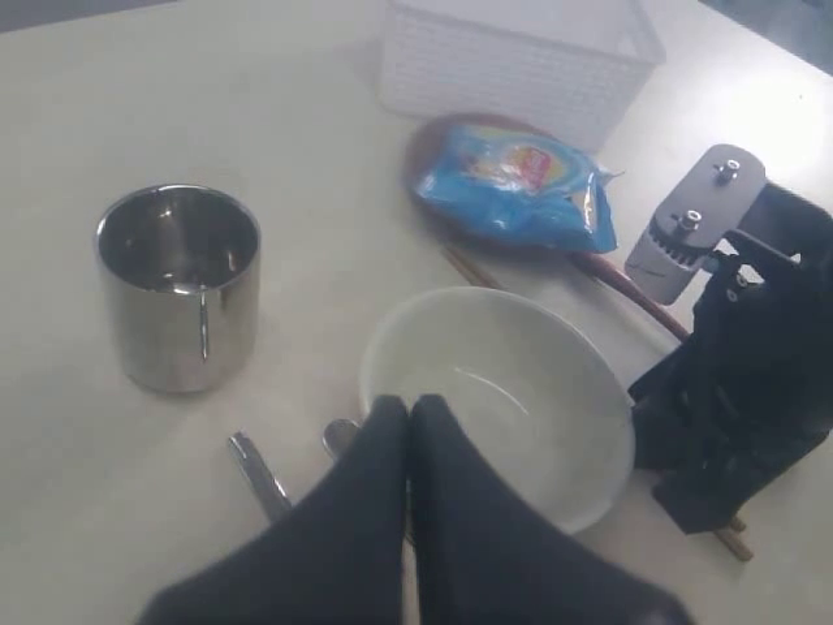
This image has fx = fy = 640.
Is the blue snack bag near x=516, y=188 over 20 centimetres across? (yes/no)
No
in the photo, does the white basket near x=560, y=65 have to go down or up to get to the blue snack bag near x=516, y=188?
down
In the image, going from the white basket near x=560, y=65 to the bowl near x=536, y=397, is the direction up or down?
down
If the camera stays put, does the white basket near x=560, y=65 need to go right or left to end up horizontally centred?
left
